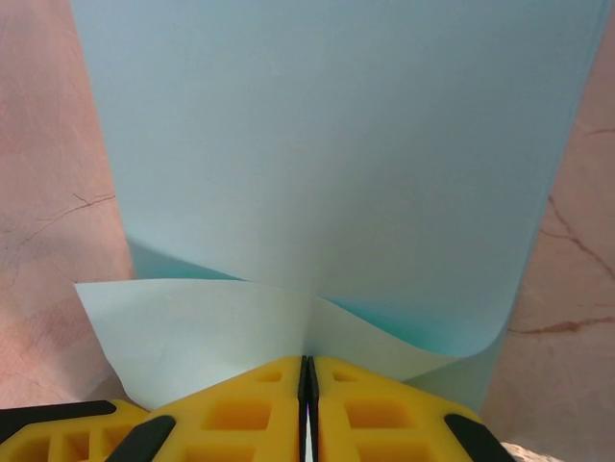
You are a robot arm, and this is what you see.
Which is further into the scene, the sheet at 327,144 or the spot at pixel 65,114?
Of the sheet at 327,144 and the spot at pixel 65,114, the one sitting further away is the spot at pixel 65,114.
From the camera's viewpoint, is the spot at pixel 347,91 closer in than the spot at pixel 182,220? (Y/N)
Y
Does the spot at pixel 177,234 fall at a range of less than 50 millimetres from the camera? (Y/N)
N
What's the camera depth reading for the spot at pixel 226,340? No need to be exact.
The distance between the lens and the spot at pixel 226,340 is 104 millimetres.
Range to the spot at pixel 97,31? No need to be exact.
From the look of it, the spot at pixel 97,31 is 90 millimetres from the camera.
What's the depth to the spot at pixel 164,135? No need to be exact.
The camera sees the spot at pixel 164,135 at a depth of 90 millimetres.
If you stretched a string from the spot at pixel 97,31 straight to the sheet at 327,144, how long would it be? No need to be exact.
The spot at pixel 97,31 and the sheet at 327,144 sit about 65 millimetres from each other.
